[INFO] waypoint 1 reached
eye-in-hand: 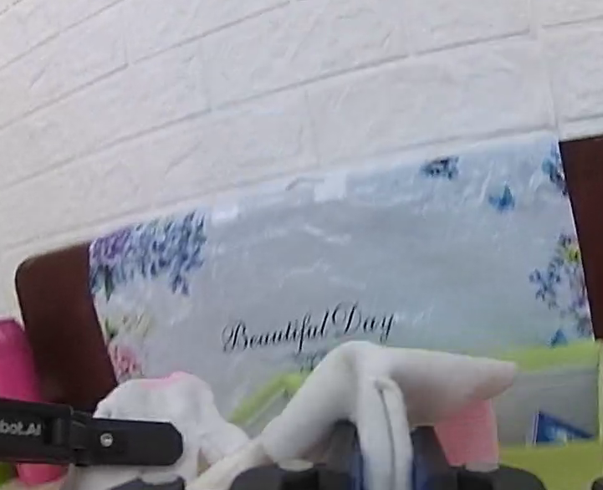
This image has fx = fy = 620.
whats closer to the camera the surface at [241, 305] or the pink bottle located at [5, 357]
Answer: surface at [241, 305]
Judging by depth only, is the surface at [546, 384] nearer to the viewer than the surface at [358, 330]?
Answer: Yes
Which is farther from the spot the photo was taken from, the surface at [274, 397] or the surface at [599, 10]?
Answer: surface at [274, 397]
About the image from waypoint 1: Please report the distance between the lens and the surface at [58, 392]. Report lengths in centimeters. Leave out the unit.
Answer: 71.9
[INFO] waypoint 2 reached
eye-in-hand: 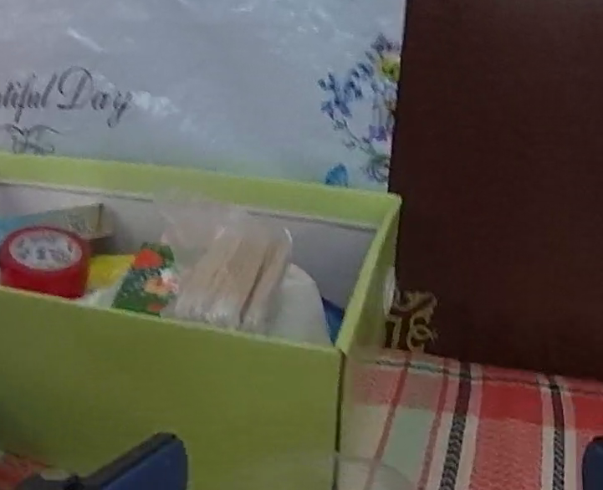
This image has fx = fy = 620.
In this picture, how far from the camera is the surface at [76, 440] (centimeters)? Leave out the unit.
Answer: 22.9
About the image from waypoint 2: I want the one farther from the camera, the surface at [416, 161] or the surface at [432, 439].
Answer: surface at [416, 161]
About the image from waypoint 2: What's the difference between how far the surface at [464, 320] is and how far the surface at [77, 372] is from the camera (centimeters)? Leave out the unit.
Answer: 13.3
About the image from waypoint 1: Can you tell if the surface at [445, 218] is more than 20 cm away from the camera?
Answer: Yes
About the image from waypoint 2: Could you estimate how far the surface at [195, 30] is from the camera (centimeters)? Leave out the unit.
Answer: 33.1
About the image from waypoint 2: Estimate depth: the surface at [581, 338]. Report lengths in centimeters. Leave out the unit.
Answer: 32.9
